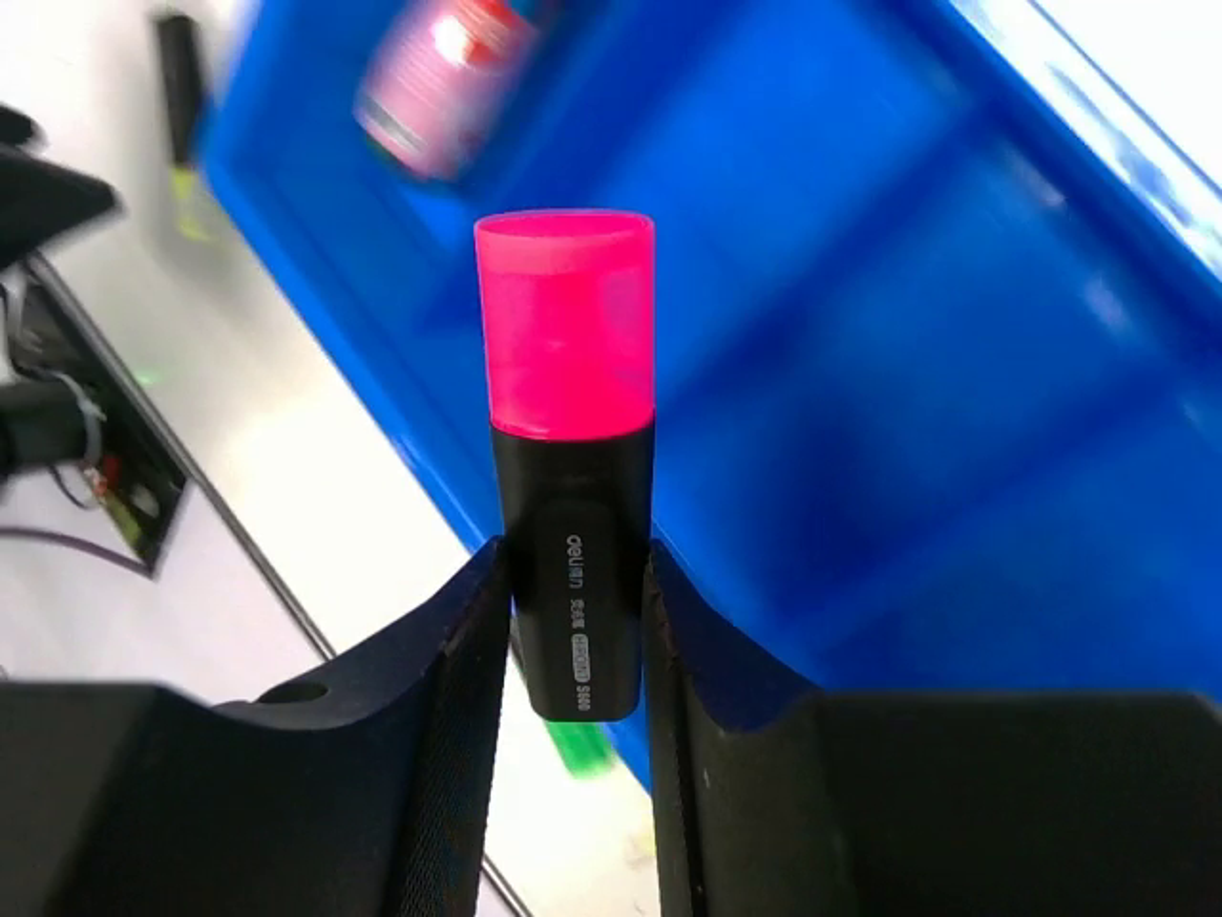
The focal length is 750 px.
Looking at this photo, what's the depth of the pink highlighter seen at (566, 276)? Round it.
around 10 cm
Verify: width of the pink highlighter seen at (566, 276) > 1 cm?
yes
